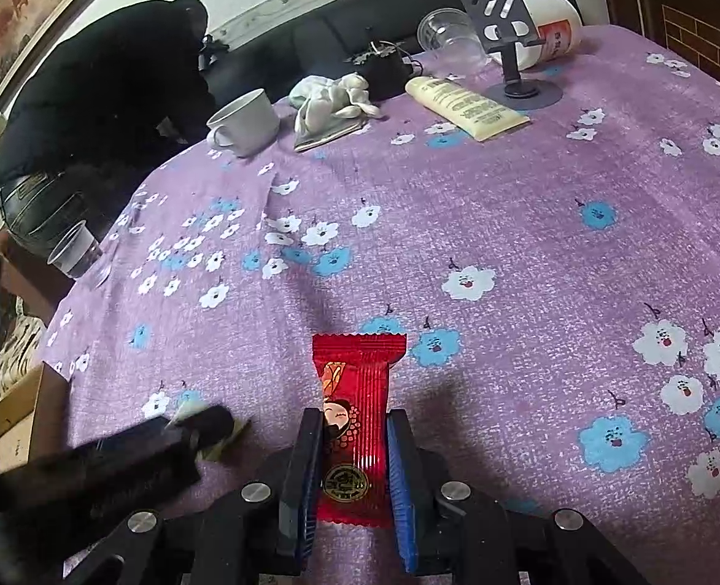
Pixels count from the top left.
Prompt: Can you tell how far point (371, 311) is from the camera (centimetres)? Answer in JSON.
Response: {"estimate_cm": 20.2}

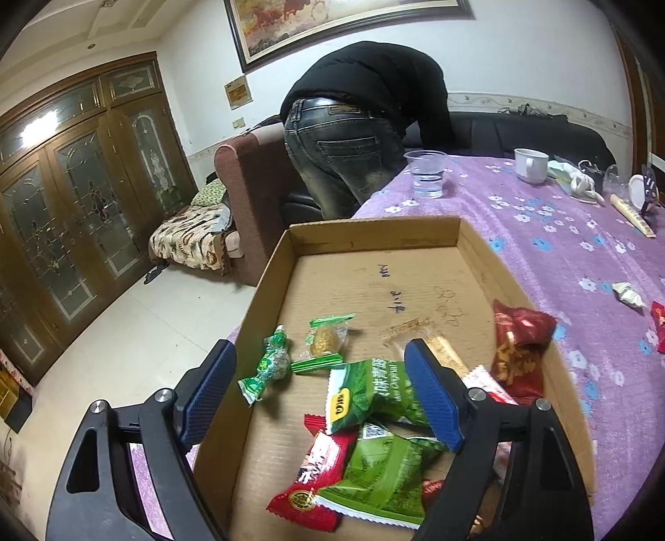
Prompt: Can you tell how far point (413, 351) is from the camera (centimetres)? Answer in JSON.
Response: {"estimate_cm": 9.8}

